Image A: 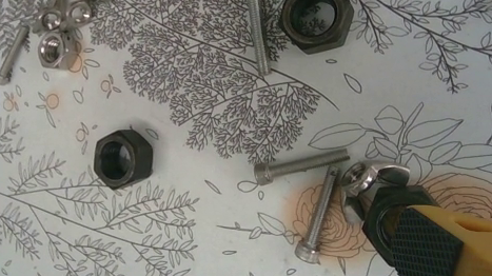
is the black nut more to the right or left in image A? left
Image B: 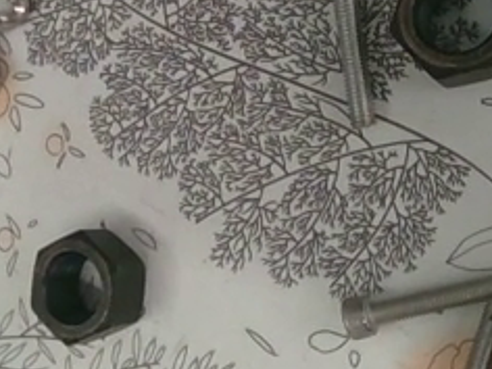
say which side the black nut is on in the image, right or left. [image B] left
